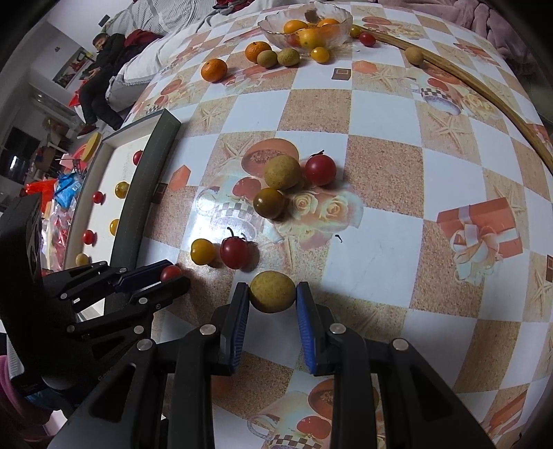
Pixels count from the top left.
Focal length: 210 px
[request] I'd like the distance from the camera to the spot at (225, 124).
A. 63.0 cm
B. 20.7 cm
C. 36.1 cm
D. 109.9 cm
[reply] B
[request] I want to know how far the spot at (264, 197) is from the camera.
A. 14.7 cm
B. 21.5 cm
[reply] A
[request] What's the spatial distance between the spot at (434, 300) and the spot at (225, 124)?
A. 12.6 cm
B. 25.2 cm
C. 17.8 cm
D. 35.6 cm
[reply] B
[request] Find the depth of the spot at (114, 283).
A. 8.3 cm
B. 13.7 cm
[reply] B
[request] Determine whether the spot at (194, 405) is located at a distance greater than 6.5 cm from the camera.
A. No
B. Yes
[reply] A
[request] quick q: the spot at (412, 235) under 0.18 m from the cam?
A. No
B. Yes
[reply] B
